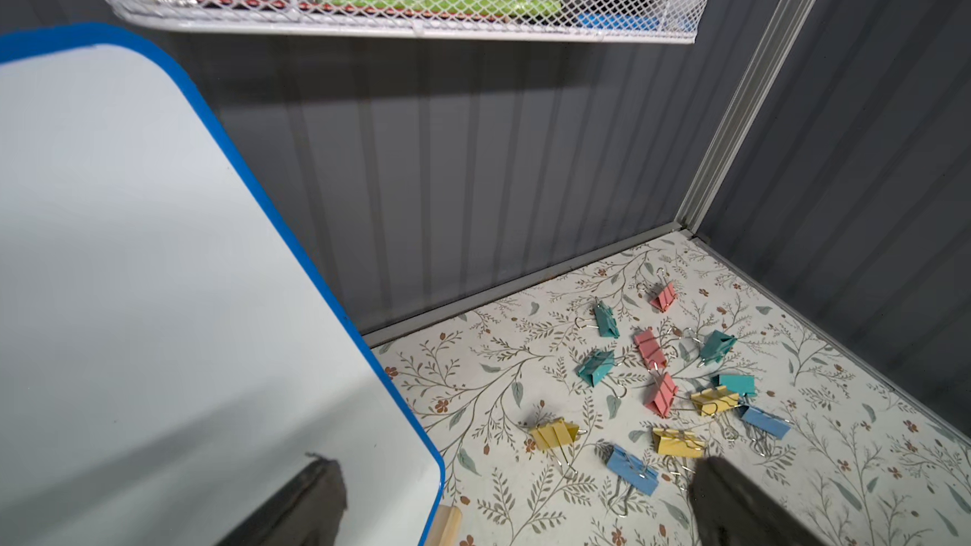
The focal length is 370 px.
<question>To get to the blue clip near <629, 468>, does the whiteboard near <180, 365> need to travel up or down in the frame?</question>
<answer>Down</answer>
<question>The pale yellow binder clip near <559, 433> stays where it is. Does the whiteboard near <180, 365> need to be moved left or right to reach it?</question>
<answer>Right</answer>
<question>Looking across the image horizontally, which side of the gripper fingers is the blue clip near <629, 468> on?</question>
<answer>Right</answer>
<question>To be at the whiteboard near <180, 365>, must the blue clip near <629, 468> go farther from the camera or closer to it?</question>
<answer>Closer</answer>
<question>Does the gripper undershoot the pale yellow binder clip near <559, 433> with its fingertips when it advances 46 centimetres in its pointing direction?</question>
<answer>No</answer>
